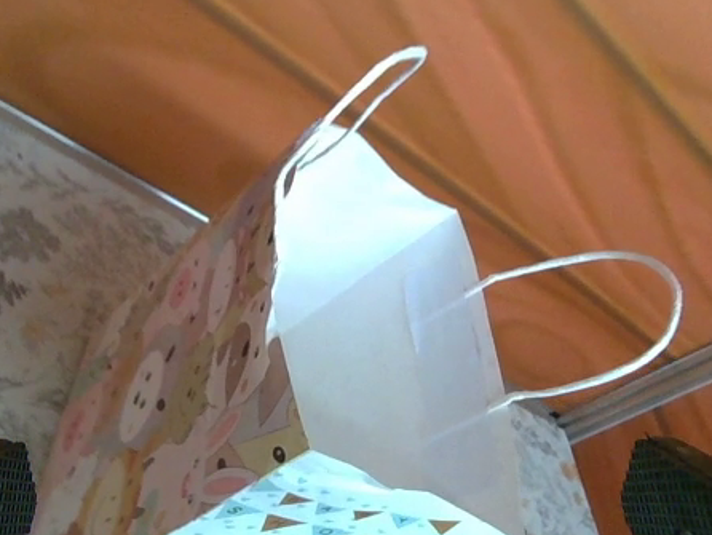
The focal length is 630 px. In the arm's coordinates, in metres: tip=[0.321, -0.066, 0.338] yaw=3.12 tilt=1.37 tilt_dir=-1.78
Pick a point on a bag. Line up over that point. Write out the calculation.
Bag: at (214, 414)
Spot straight below the gripper: below the image
Offset right in the image ~ 0.044 m
Offset up in the image ~ 0.084 m
Image right, in the arm's axes = (cos(yaw), sin(yaw)) = (cos(3.12), sin(3.12)) = (-1.000, 0.022)
Image up, in the arm's axes = (-sin(yaw), cos(yaw)) = (-0.022, -1.000)
Move = offset right * image right + offset up * image up = 0.044 * (-1.000, 0.022) + 0.084 * (-0.022, -1.000) = (-0.046, -0.083) m
Goal = tip + move = (0.321, -0.066) + (-0.046, -0.083) = (0.275, -0.149) m
Length of the move = sqrt((-0.046)**2 + (-0.083)**2) = 0.095 m
Already lined up (within 0.02 m)? 0.095 >= 0.02, so no
